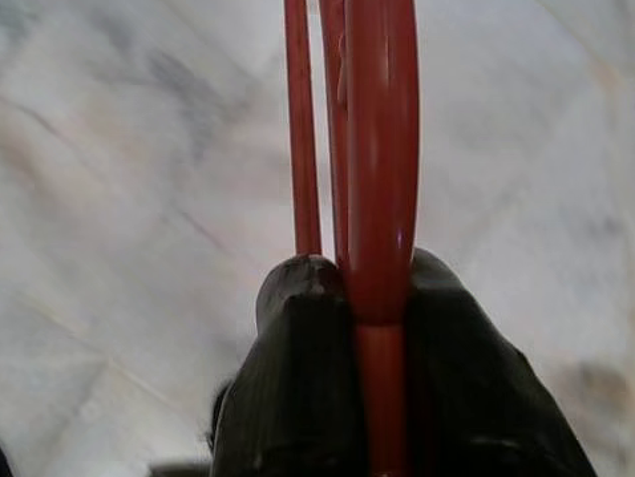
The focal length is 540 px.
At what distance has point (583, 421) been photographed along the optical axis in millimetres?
682

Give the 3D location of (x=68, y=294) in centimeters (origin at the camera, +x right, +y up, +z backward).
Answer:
(-29.6, -6.6, -61.9)

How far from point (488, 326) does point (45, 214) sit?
2.148 feet

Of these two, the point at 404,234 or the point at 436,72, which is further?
the point at 436,72

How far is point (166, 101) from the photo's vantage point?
0.639 meters

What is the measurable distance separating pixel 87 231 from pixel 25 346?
0.152m

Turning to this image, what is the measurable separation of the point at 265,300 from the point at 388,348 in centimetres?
2.3

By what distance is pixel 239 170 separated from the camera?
64.1 centimetres

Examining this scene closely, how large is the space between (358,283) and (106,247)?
61.2 cm

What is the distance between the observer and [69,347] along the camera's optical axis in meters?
0.616

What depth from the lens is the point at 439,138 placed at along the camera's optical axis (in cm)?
66.5

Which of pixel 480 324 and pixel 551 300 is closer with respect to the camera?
pixel 480 324

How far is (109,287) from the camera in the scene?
0.623 metres

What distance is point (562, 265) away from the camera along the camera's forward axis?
68.1 centimetres

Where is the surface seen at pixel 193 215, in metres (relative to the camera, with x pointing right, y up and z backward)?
(-0.149, 0.028, -0.635)

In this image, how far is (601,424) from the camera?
2.247ft

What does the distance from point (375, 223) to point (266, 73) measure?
24.34 inches

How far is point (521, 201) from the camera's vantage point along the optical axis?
26.60 inches

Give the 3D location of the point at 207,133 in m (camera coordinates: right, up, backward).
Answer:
(-0.134, 0.128, -0.641)

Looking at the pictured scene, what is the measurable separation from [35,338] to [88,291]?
3.25 inches

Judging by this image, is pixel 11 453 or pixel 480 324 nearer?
pixel 480 324
